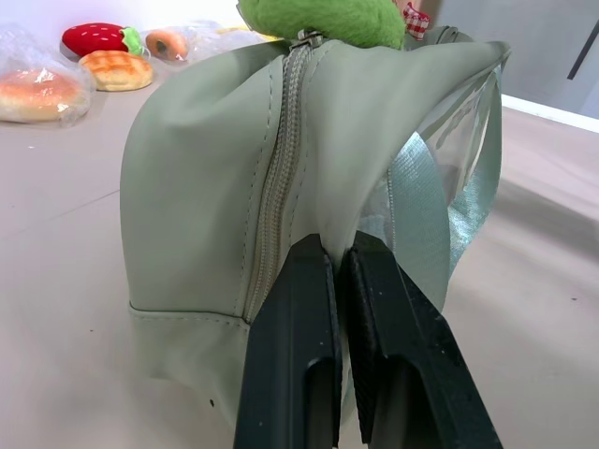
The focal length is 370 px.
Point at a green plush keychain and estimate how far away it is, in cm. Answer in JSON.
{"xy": [365, 23], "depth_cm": 11.3}
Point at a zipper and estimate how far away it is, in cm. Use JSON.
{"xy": [284, 163], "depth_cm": 10.5}
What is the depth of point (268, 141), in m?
0.104
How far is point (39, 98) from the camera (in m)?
0.357
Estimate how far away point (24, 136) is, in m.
0.345
